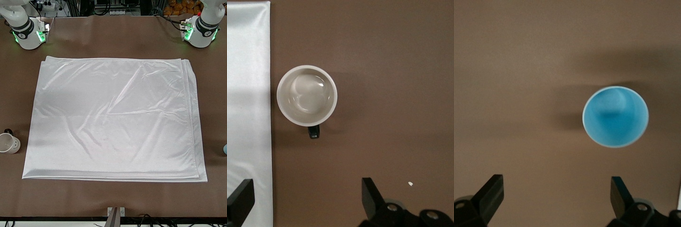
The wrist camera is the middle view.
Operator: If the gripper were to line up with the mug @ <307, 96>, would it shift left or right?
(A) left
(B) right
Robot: A
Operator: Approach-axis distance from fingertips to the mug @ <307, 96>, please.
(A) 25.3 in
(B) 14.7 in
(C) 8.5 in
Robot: C
